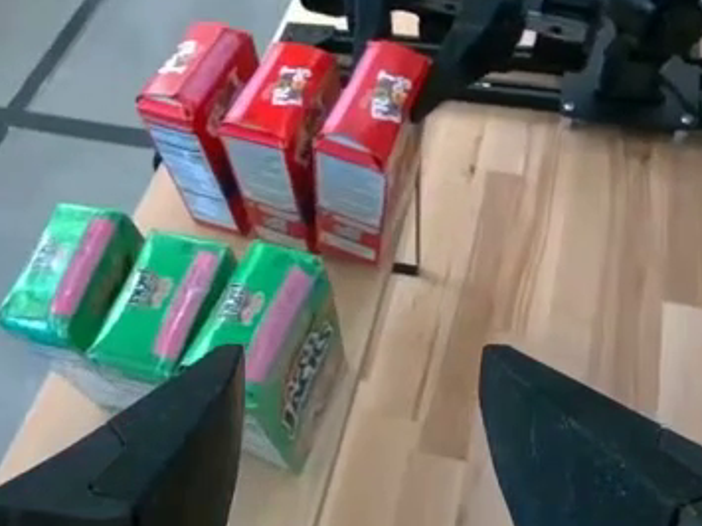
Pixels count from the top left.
How far does the camera sit from the spot at (382, 250)? In centimeters, please. Roughly is fine. Answer: 40 cm.
Along the viewing direction, how far away is the spot at (129, 163)? In centimeters, please. Roughly is fine. Answer: 187 cm.
Please tell me the depth of the spot at (141, 337) as seen from the camera. In centimeters, please. Roughly is fine. Answer: 28 cm.
Report the depth value at the spot at (564, 420). In centimeters, please. Roughly is fine. Answer: 8 cm.
How far apart, point to point, are the spot at (141, 337) and the spot at (382, 250)? In centimeters, please. Roughly is fine. Answer: 17 cm.
